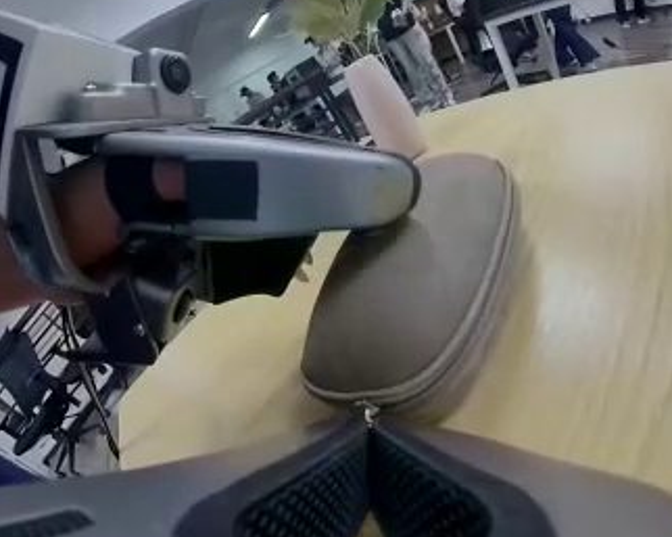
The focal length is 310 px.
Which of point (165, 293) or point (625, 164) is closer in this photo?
point (165, 293)

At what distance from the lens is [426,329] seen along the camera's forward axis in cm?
11.0

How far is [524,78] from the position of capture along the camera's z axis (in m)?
2.233

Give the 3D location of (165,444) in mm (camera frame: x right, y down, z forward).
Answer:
(-136, 136, 219)

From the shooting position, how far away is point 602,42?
7.445 feet

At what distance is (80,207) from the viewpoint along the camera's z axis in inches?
3.98

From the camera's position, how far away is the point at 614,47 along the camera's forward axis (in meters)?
2.039

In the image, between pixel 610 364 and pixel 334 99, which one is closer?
pixel 610 364

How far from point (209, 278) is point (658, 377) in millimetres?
201

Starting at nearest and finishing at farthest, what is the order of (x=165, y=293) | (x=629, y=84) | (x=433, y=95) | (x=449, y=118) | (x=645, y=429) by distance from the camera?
(x=645, y=429)
(x=165, y=293)
(x=629, y=84)
(x=449, y=118)
(x=433, y=95)

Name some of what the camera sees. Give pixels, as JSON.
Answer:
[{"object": "brown fabric glasses case", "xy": [416, 289]}]

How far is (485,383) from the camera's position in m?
0.118

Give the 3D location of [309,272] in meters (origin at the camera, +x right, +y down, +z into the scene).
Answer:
(-0.024, 0.004, 0.293)

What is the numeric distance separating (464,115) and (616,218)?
31.6cm

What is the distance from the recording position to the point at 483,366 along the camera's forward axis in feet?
0.408

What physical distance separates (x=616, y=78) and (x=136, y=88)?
0.425 metres

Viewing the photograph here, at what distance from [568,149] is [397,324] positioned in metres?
0.210

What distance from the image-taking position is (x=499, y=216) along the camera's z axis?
5.03 inches
